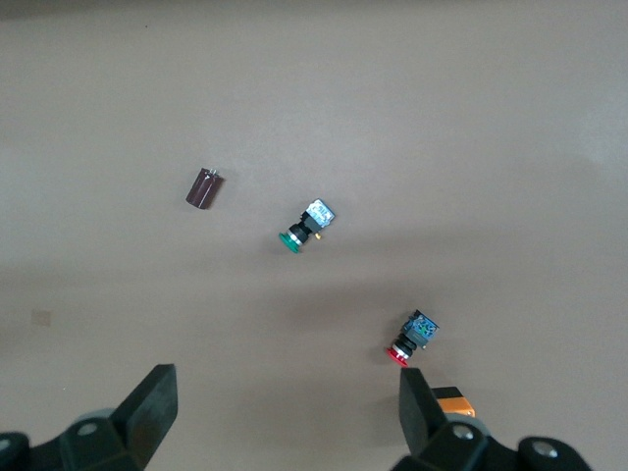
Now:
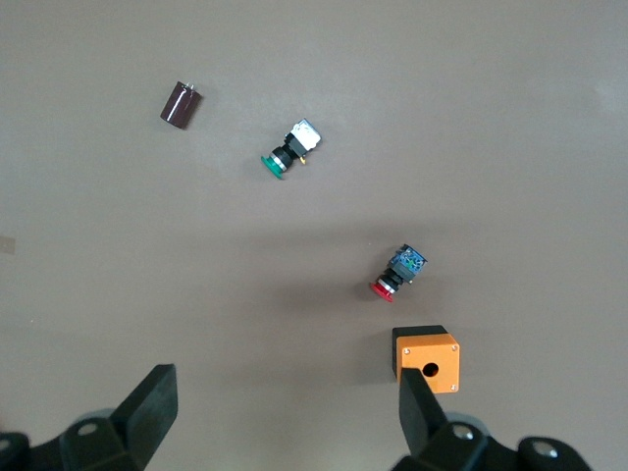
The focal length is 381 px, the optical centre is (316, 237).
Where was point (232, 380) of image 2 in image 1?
[252, 443]
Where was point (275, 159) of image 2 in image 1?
[291, 236]
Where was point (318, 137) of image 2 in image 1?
[332, 215]
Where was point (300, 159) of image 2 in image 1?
[315, 235]
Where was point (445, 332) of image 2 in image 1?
[460, 395]
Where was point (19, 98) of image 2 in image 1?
[59, 186]
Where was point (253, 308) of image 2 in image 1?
[273, 374]
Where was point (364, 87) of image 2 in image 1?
[373, 167]
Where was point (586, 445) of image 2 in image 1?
out of view
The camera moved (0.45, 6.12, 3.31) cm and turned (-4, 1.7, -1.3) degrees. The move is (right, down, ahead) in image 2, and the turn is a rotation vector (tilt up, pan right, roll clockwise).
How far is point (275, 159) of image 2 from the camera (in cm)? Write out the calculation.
In image 1: (291, 236)
Lens distortion: small
Corrected for the turn = (291, 236) rotated by (4, -1.7, 1.3) degrees = (280, 209)
Disparity in y = 209 - 159 = 50 px
Pixels from centre = 209 - 237 = -28 px
Depth = (focal length * move down - pixels from centre * move ahead) / disparity = (381 * 6.12 - (-28) * 3.31) / 50 = (2331.72 - (-92.68)) / 50 = 2424.4 / 50 = 48.5 cm
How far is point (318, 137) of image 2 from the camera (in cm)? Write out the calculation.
In image 1: (332, 215)
Lens distortion: small
Corrected for the turn = (332, 215) rotated by (4, -1.7, 1.3) degrees = (322, 188)
Disparity in y = 188 - 137 = 51 px
Pixels from centre = 188 - 237 = -49 px
Depth = (focal length * move down - pixels from centre * move ahead) / disparity = (381 * 6.12 - (-49) * 3.31) / 51 = (2331.72 - (-162.19)) / 51 = 2493.91 / 51 = 48.9 cm
